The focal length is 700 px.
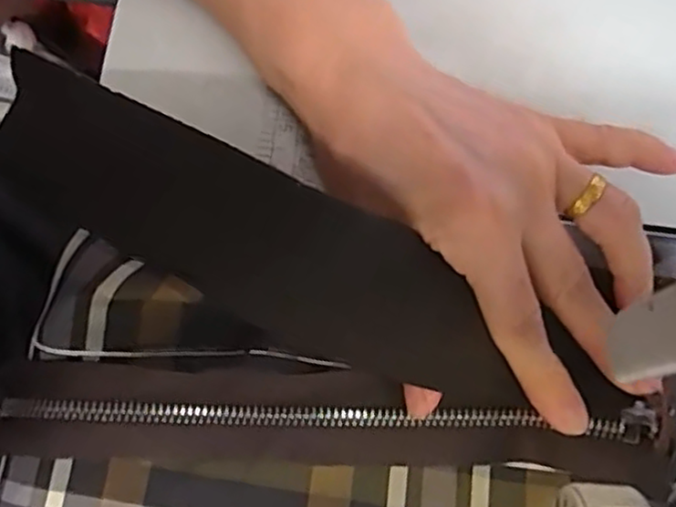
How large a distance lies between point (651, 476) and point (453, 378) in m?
0.067

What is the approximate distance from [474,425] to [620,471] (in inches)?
1.87

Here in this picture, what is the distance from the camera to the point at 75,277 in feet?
0.790

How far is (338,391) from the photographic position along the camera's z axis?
24.0 cm

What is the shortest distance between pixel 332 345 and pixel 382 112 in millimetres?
79

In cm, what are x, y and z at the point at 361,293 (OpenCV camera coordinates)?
(0.8, 1.3, 23.1)

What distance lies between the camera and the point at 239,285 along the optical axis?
0.234 meters

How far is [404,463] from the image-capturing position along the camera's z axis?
23.7cm

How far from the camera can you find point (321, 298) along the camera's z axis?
0.233 meters

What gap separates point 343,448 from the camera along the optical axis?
0.237 m

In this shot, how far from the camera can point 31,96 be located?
0.906 ft

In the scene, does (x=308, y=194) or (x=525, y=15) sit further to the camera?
(x=525, y=15)

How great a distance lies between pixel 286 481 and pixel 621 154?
0.157m

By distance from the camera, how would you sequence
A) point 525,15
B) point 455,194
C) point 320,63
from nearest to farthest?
point 455,194 < point 320,63 < point 525,15

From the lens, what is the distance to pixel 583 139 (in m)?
0.239

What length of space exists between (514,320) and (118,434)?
135 mm

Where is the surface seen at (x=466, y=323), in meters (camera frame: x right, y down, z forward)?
(0.042, 0.023, 0.232)

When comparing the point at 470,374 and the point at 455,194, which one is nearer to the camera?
the point at 455,194

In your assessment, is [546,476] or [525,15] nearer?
[546,476]

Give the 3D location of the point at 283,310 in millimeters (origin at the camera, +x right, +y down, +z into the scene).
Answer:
(-18, 19, 236)

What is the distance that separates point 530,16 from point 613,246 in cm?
12.1

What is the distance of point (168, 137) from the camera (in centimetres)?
24.4

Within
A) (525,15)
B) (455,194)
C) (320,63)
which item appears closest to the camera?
(455,194)
